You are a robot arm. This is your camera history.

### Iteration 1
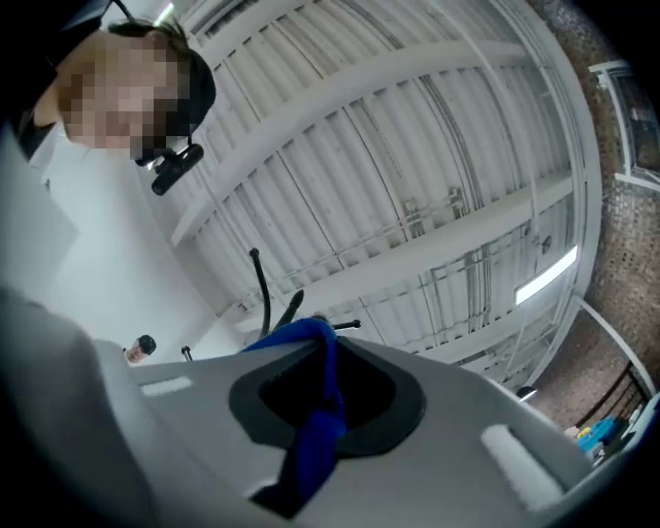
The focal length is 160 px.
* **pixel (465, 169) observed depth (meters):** 1.09

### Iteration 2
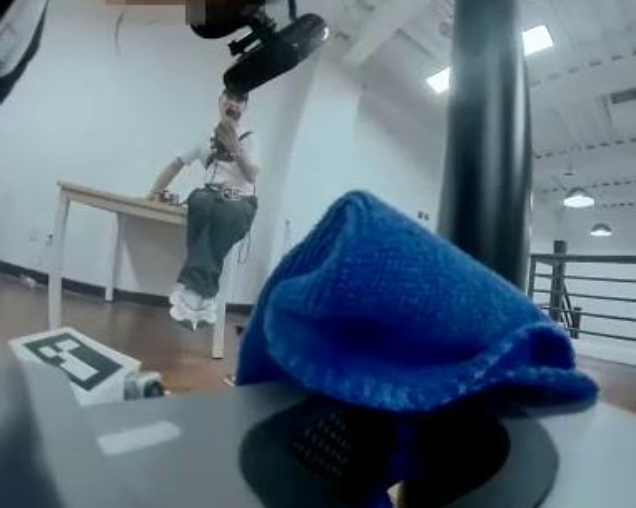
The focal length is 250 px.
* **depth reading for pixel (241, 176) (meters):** 1.60
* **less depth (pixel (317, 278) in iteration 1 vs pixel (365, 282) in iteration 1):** pixel (365, 282) in iteration 1
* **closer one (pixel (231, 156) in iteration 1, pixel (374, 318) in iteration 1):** pixel (231, 156) in iteration 1
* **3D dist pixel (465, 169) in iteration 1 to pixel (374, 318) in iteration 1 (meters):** 2.03
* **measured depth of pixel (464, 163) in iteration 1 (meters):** 1.07
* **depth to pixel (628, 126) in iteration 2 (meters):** 1.21
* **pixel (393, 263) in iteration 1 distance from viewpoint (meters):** 1.37
